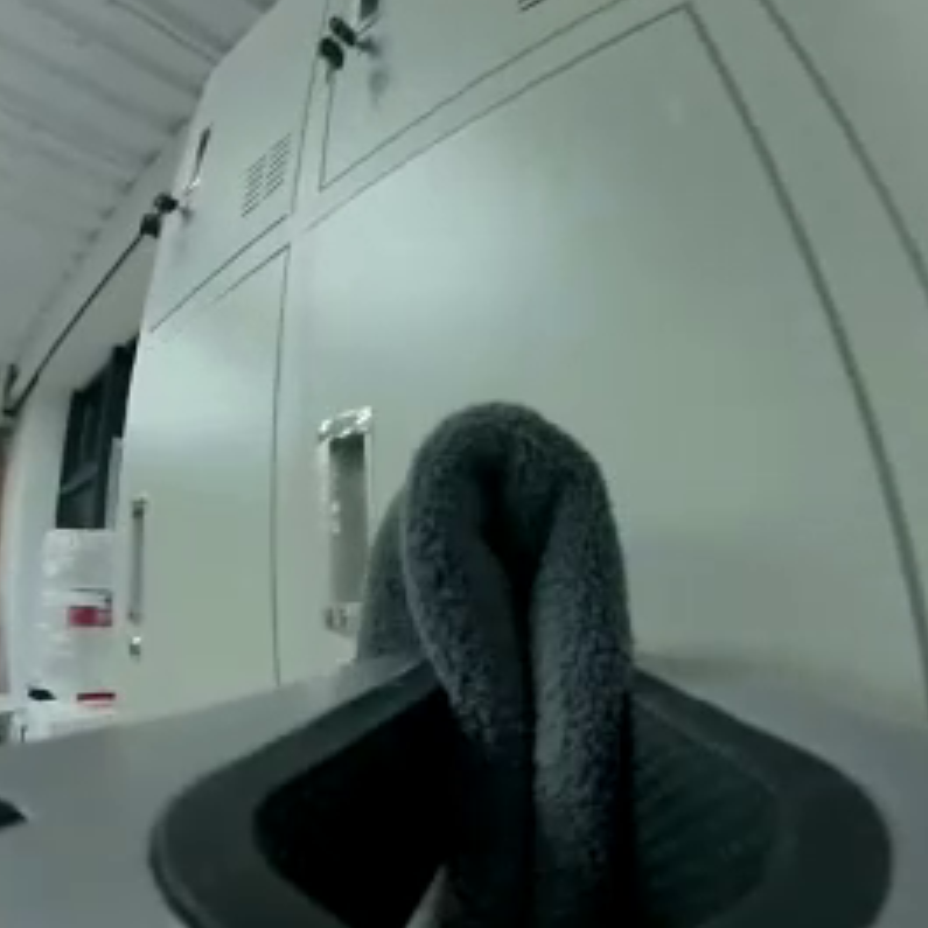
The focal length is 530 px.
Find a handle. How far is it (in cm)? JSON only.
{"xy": [344, 439], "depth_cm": 26.3}
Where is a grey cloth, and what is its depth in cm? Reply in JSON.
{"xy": [499, 576], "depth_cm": 9.3}
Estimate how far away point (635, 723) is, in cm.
8.1
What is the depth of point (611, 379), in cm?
19.0
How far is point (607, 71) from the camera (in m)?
0.228
